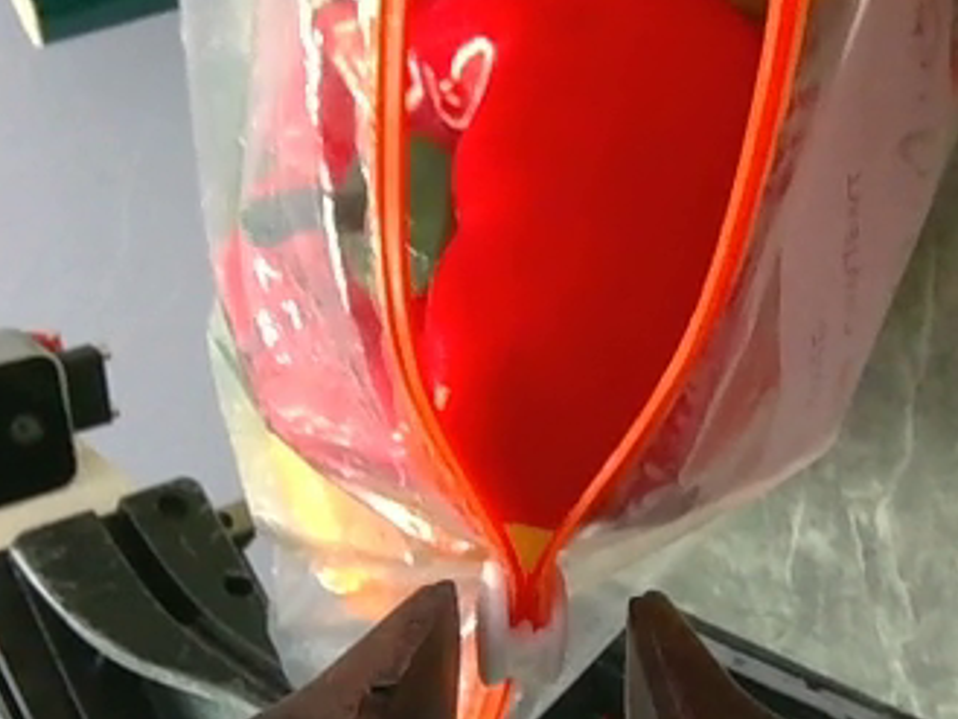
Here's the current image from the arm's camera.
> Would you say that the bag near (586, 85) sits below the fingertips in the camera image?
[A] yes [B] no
[B] no
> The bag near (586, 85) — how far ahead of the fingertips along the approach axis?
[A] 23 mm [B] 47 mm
[B] 47 mm
